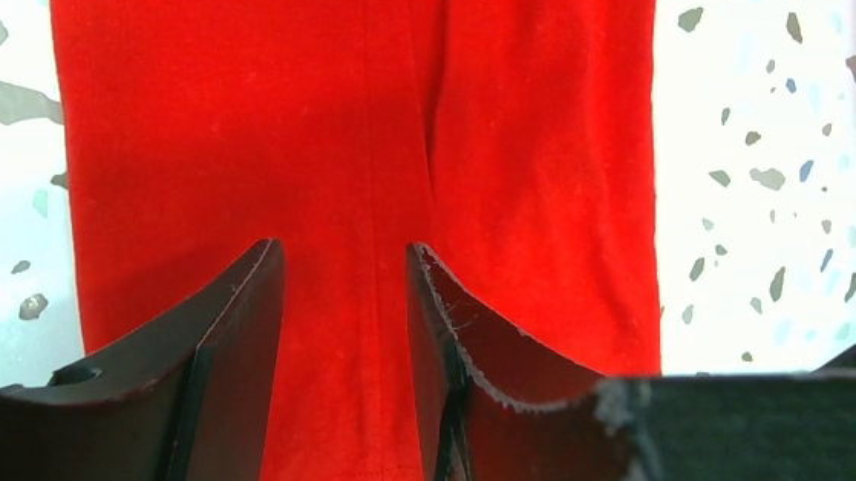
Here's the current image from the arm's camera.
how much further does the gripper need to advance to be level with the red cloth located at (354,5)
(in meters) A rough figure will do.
Approximately 0.10 meters
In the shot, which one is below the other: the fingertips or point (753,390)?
Point (753,390)
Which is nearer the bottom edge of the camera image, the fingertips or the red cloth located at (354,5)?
The fingertips
